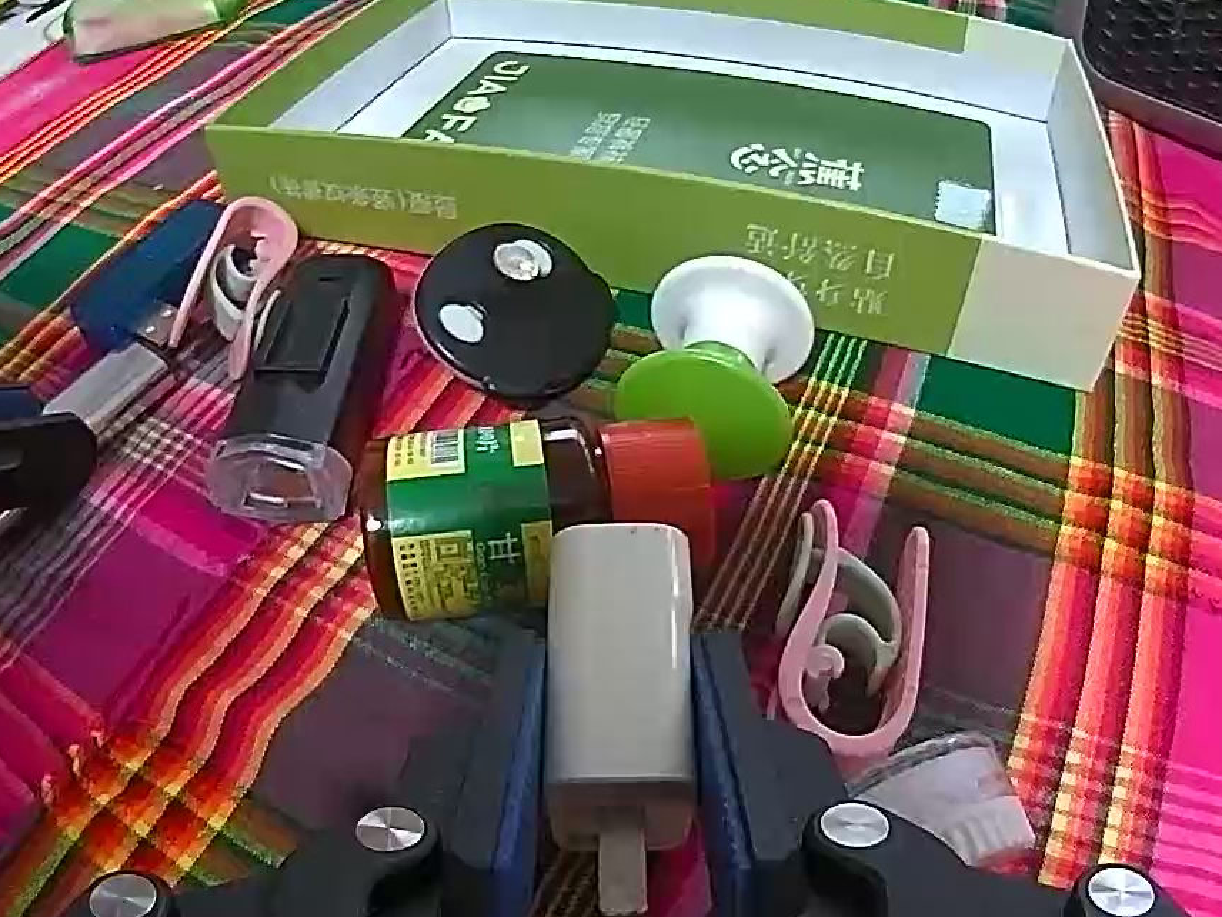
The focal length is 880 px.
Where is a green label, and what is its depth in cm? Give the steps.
Pixel: (467, 494)
Endpoints: (458, 429), (479, 612)
Span in pixels = sqrt((479 - 458)^2 + (612 - 429)^2) = 184 px
Real span ≈ 2.9 cm
Distance = focal length * real span / span in pixels = 880 * 2.9 / 184 = 13.9 cm
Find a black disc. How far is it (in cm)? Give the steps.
Pixel: (514, 314)
Endpoints: (446, 247), (583, 379)
Span in pixels = sqrt((583 - 446)^2 + (379 - 247)^2) = 190 px
Real span ≈ 4.2 cm
Distance = focal length * real span / span in pixels = 880 * 4.2 / 190 = 19.5 cm
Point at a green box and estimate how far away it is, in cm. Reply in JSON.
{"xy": [1038, 296], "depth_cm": 17.2}
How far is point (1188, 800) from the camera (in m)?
0.119
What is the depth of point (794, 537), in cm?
16.2
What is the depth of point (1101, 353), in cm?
17.6
